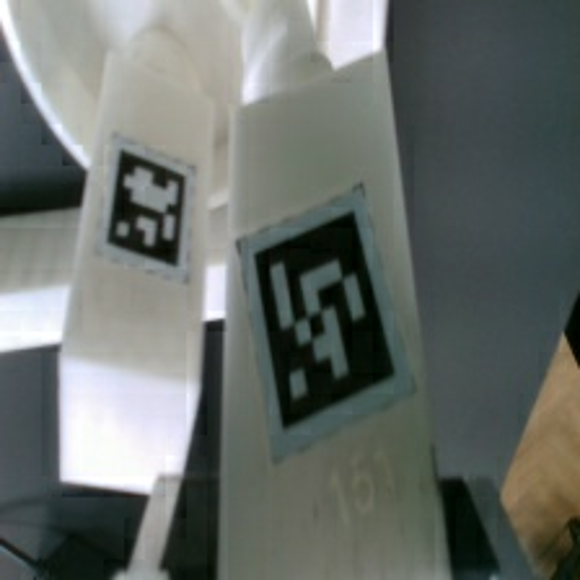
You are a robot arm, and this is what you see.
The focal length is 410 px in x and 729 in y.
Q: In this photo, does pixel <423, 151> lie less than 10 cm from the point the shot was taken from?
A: nope
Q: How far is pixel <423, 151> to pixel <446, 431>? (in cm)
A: 16.6 cm
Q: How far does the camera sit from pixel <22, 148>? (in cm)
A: 18.1 cm
